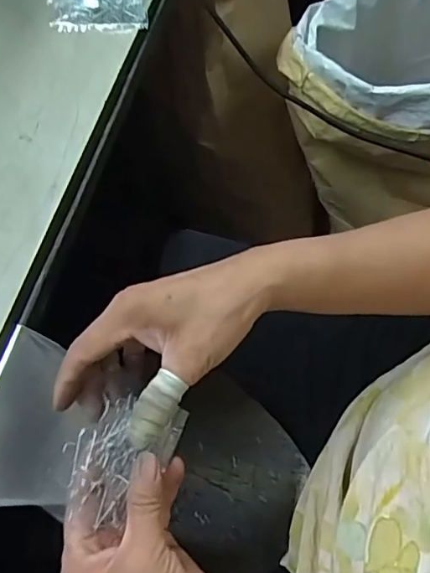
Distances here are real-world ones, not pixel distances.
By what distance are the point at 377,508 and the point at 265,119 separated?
601 mm

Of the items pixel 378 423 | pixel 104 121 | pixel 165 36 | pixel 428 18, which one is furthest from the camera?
pixel 428 18

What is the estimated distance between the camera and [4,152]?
43.6cm

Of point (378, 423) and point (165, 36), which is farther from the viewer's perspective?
point (165, 36)

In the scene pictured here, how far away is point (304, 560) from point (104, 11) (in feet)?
1.68

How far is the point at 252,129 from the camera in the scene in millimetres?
779

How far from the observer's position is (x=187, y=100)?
71.7 cm

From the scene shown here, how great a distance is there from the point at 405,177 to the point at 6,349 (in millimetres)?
618

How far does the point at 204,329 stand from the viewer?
29.6 cm

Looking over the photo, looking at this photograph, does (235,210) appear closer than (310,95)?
No

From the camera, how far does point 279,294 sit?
0.32 meters

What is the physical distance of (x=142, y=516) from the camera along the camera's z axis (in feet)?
0.99

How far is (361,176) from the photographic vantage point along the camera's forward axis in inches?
31.83

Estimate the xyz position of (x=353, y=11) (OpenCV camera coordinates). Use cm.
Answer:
(19.5, -38.9, 71.4)

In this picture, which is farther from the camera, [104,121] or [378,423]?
[104,121]

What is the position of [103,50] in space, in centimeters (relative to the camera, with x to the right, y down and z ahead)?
(-10.6, -22.3, 48.0)

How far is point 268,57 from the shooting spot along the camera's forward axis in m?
0.72

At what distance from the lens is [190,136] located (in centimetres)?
76.6

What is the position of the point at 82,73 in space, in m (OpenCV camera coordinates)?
(-0.123, -0.199, 0.473)

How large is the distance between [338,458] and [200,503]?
66.0cm

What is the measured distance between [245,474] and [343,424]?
2.157ft

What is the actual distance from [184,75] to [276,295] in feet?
1.55

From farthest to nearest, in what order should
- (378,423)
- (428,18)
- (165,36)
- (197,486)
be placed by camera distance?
(197,486), (428,18), (165,36), (378,423)
